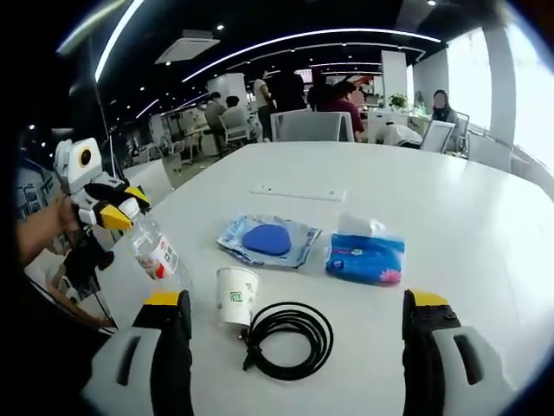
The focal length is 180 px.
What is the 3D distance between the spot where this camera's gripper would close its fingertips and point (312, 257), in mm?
224

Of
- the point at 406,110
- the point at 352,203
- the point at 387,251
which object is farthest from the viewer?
the point at 406,110

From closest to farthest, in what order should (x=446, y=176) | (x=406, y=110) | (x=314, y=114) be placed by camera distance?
(x=446, y=176) → (x=314, y=114) → (x=406, y=110)

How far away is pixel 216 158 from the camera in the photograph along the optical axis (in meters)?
3.735

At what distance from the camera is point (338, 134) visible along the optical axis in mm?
1050

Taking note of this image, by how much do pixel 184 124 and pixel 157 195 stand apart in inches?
149.46

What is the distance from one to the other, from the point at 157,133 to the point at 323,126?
212.56 inches

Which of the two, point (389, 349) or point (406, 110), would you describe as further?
point (406, 110)

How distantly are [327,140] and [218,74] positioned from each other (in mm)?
5231

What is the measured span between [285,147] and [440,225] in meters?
0.873

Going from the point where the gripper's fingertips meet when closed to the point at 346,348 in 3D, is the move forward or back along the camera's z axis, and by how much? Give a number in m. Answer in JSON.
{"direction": "forward", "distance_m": 0.068}

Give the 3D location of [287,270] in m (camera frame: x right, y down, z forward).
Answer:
(-0.007, 0.111, 0.330)

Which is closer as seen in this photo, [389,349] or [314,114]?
[389,349]

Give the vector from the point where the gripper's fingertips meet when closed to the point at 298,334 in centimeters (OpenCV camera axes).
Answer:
(-0.1, 12.7, 9.9)

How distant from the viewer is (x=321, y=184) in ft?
1.921

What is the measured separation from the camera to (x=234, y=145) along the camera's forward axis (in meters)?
3.054

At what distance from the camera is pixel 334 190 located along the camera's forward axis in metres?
0.543

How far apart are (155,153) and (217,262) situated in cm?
530.5

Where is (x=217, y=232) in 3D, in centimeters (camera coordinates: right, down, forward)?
(-19.2, 5.6, 44.9)

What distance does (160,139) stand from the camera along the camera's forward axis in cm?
409.8

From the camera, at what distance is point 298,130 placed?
47.45 inches

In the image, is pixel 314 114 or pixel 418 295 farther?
pixel 314 114

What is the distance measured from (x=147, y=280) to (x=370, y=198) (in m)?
0.636

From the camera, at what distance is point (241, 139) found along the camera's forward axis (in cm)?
297.3

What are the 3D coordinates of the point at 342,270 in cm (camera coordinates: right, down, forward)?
(8.6, 10.0, 29.0)

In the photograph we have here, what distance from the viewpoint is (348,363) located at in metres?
0.176

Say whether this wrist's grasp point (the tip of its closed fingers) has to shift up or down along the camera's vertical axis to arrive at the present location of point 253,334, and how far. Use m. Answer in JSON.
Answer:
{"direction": "down", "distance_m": 0.123}
